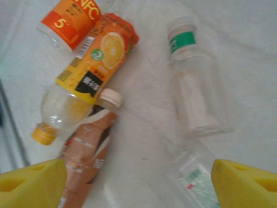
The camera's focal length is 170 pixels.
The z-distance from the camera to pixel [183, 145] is 23.7 cm.
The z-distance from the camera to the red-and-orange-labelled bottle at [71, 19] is 24.0 cm.
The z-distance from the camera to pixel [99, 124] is 22.2 cm.
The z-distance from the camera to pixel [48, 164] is 8.1 cm.
